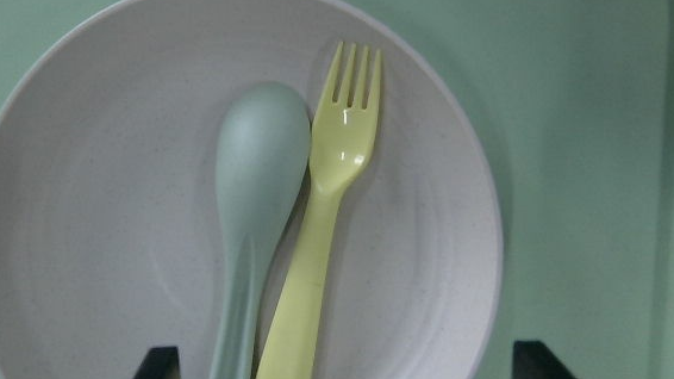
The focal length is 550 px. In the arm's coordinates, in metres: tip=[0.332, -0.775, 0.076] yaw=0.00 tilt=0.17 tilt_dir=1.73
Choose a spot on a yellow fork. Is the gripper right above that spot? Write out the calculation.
Yellow fork: at (317, 262)
Spot straight below the gripper: (337, 307)
Offset right in the picture ≈ -0.007 m
Offset up in the picture ≈ 0.020 m
Picture right, in the arm's axes = (cos(yaw), sin(yaw)) = (cos(0.00), sin(0.00)) = (1.000, 0.000)
Picture up, in the arm's axes = (-sin(yaw), cos(yaw)) = (0.000, 1.000)
Move = offset right × picture right + offset up × picture up = -0.007 × (1.000, 0.000) + 0.020 × (0.000, 1.000) = (-0.007, 0.020) m
Target = tip + move = (0.332, -0.775) + (-0.007, 0.020) = (0.325, -0.755) m
Length of the move = √((-0.007)² + 0.020²) = 0.021 m
Lined up (within 0.02 m)? 0.021 ≥ 0.02, so no
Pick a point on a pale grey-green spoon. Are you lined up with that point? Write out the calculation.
Pale grey-green spoon: at (259, 181)
Spot straight below the gripper: (337, 307)
Offset right in the picture ≈ -0.028 m
Offset up in the picture ≈ 0.052 m
Picture right, in the arm's axes = (cos(yaw), sin(yaw)) = (cos(0.00), sin(0.00)) = (1.000, 0.000)
Picture up, in the arm's axes = (-sin(yaw), cos(yaw)) = (0.000, 1.000)
Move = offset right × picture right + offset up × picture up = -0.028 × (1.000, 0.000) + 0.052 × (0.000, 1.000) = (-0.028, 0.052) m
Target = tip + move = (0.332, -0.775) + (-0.028, 0.052) = (0.304, -0.723) m
Length of the move = √((-0.028)² + 0.052²) = 0.059 m
Lined up (within 0.02 m)? 0.059 ≥ 0.02, so no
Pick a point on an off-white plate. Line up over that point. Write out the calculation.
Off-white plate: at (73, 227)
Spot straight below the gripper: (337, 307)
Offset right in the picture ≈ -0.108 m
Offset up in the picture ≈ 0.036 m
Picture right, in the arm's axes = (cos(yaw), sin(yaw)) = (cos(0.00), sin(0.00)) = (1.000, 0.000)
Picture up, in the arm's axes = (-sin(yaw), cos(yaw)) = (0.000, 1.000)
Move = offset right × picture right + offset up × picture up = -0.108 × (1.000, 0.000) + 0.036 × (0.000, 1.000) = (-0.108, 0.036) m
Target = tip + move = (0.332, -0.775) + (-0.108, 0.036) = (0.224, -0.739) m
Length of the move = √((-0.108)² + 0.036²) = 0.114 m
Lined up before moving (within 0.02 m)? 0.114 ≥ 0.02, so no
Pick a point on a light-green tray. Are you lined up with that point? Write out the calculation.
Light-green tray: at (584, 26)
Spot straight below the gripper: (337, 307)
Offset right in the picture ≈ 0.105 m
Offset up in the picture ≈ 0.112 m
Picture right, in the arm's axes = (cos(yaw), sin(yaw)) = (cos(0.00), sin(0.00)) = (1.000, 0.000)
Picture up, in the arm's axes = (-sin(yaw), cos(yaw)) = (0.000, 1.000)
Move = offset right × picture right + offset up × picture up = 0.105 × (1.000, 0.000) + 0.112 × (0.000, 1.000) = (0.105, 0.112) m
Target = tip + move = (0.332, -0.775) + (0.105, 0.112) = (0.437, -0.663) m
Length of the move = √(0.105² + 0.112²) = 0.154 m
Lined up (within 0.02 m)? 0.154 ≥ 0.02, so no
